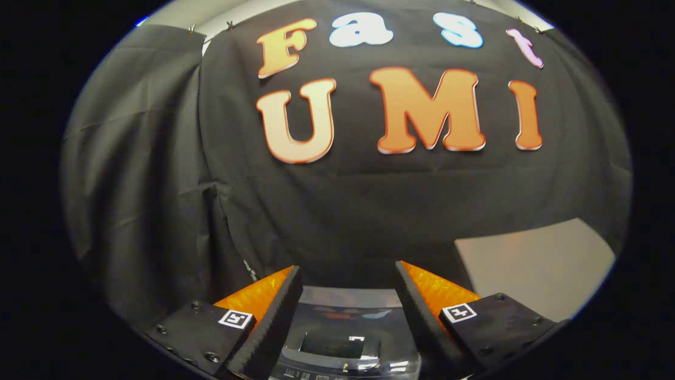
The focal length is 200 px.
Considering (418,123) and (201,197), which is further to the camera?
(201,197)

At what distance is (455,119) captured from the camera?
1.614 ft

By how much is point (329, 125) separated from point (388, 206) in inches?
14.50

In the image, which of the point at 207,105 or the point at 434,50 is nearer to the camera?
the point at 434,50

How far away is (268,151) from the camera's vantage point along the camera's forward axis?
0.70 meters

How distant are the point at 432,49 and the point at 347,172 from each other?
1.966 ft

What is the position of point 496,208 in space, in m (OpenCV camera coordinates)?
(0.582, 0.086, 0.537)

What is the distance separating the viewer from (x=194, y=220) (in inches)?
23.28

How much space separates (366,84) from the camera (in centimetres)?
52.6

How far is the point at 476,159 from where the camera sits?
0.52m

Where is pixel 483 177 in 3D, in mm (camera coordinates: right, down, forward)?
(494, -46, 525)

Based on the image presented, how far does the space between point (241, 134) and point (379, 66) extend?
0.60 meters

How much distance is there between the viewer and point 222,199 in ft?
2.34

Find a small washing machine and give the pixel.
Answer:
[346,350]

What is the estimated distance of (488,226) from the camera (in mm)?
562

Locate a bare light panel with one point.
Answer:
(534, 265)

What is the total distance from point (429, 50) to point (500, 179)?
0.57 m

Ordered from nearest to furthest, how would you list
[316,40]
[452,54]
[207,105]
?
[452,54] < [316,40] < [207,105]

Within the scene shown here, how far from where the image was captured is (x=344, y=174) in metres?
0.65
